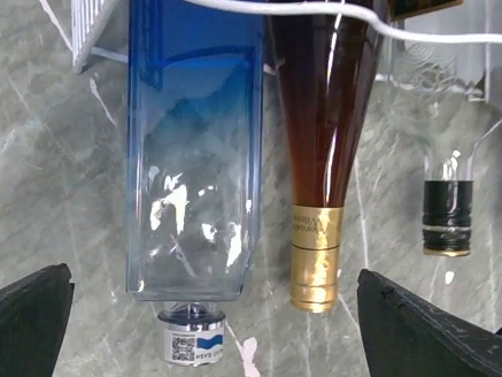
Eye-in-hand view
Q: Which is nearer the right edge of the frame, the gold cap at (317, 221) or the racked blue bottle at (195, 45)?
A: the gold cap
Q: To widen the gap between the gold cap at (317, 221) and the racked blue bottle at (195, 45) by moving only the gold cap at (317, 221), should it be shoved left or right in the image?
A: right
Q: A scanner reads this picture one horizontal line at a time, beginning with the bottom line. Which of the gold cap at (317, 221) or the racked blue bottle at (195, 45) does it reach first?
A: the gold cap
